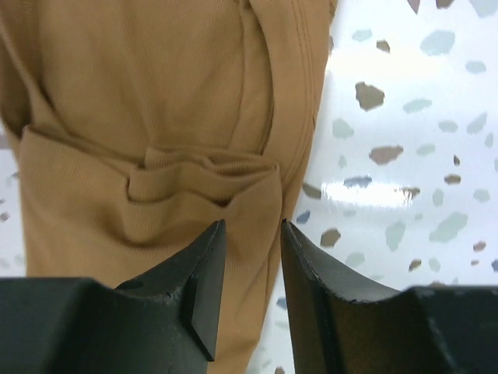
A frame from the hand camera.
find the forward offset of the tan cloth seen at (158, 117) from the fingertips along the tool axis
about 0.08 meters
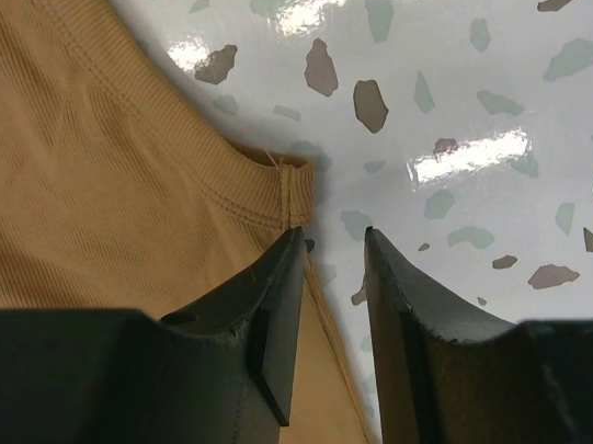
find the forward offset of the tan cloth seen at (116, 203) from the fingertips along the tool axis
about 0.03 meters
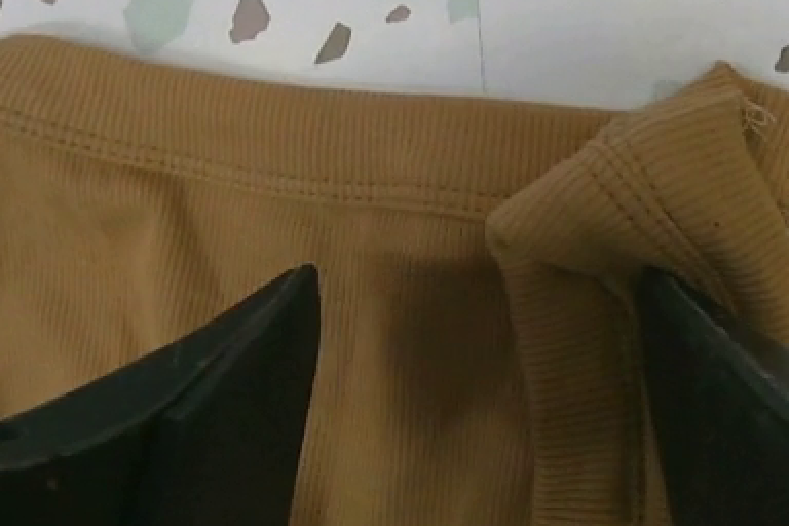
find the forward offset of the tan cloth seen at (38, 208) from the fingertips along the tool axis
about 0.03 meters
